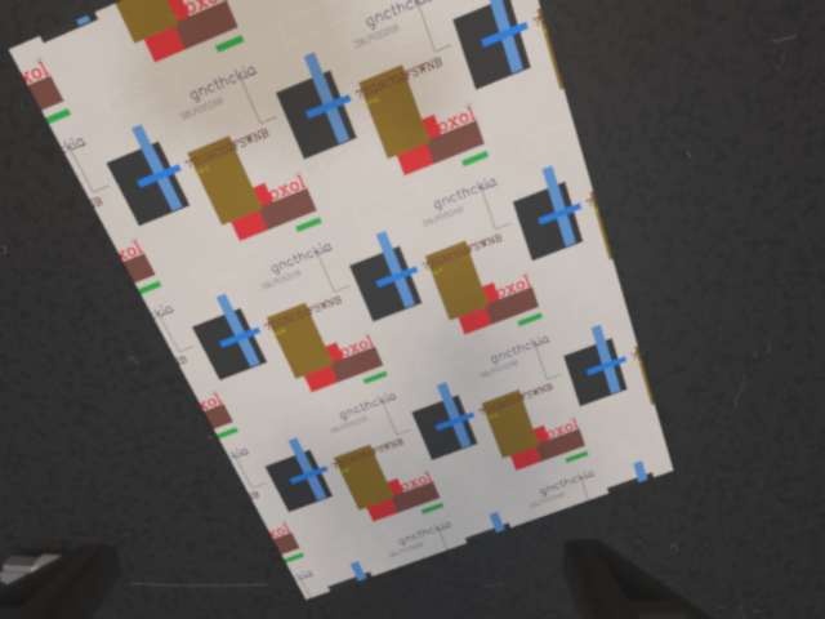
the spot at pixel [8, 72] sideways distance from gripper	left: 157 mm
the spot at pixel [795, 481] horizontal side vs hand	right
remaining end effector advance to the sheet of paper at pixel [362, 259]	190 mm
the spot at pixel [795, 481] depth	301 mm
gripper lateral delta to the spot at pixel [126, 368]	left: 126 mm
the spot at pixel [8, 72] distance to camera	232 mm
wrist frame vert delta from the tool axis to the sheet of paper at pixel [362, 259]	up: 7 mm
